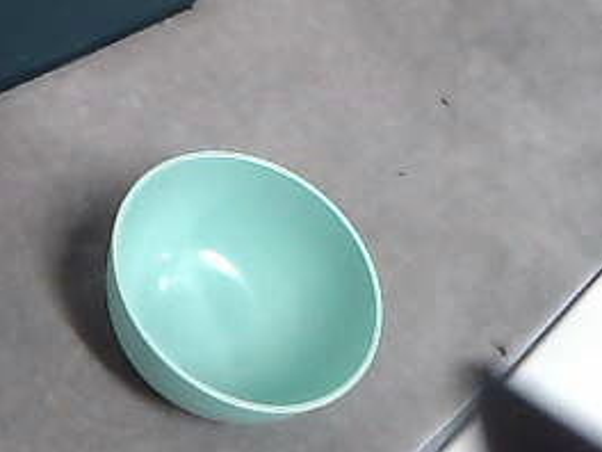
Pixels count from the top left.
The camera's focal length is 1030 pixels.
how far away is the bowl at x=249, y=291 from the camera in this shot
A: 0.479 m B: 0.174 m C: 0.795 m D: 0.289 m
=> A
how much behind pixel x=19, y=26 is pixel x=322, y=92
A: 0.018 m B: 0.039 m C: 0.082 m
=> C
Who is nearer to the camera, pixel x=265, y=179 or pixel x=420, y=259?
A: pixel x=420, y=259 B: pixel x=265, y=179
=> B
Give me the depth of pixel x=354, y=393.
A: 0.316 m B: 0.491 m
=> B
